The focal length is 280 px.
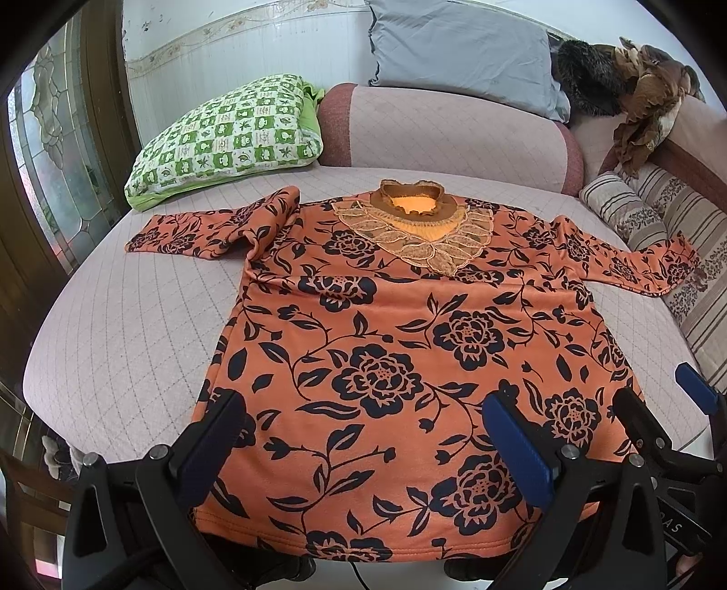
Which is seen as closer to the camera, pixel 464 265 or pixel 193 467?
pixel 193 467

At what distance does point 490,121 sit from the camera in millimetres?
494

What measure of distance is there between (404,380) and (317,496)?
12.0 centimetres

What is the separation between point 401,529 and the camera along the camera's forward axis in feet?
0.501

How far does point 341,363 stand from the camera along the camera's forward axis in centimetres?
24.6

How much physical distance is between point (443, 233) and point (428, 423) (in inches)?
11.39

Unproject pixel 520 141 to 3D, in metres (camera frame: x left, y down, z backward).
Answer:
(-0.373, -0.397, -0.499)

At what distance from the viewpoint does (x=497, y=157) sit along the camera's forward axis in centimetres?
53.6

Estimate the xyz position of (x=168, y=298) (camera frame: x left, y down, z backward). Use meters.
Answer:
(0.257, -0.014, -0.310)

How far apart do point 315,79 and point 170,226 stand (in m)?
0.635

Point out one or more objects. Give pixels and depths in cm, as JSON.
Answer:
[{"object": "flat floral sweater", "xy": [386, 345], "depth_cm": 25.9}]

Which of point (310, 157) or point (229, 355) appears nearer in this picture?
point (229, 355)

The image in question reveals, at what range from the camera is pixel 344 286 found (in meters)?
0.285

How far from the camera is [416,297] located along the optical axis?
282mm

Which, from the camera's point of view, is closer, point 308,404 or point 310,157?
point 308,404

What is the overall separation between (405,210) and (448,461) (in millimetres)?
373

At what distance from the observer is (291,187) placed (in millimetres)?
406

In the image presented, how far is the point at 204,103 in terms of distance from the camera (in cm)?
48.9
